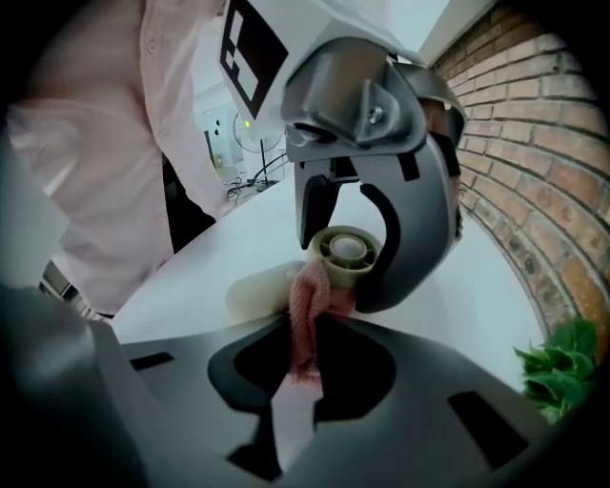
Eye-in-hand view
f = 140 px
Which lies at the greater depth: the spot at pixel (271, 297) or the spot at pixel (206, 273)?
That's the spot at pixel (206, 273).
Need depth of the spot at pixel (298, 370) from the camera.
About 67 mm from the camera.
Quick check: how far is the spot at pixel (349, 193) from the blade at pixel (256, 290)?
That's roughly 318 mm.
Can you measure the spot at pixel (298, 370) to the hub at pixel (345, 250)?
Roughly 96 mm in a straight line.
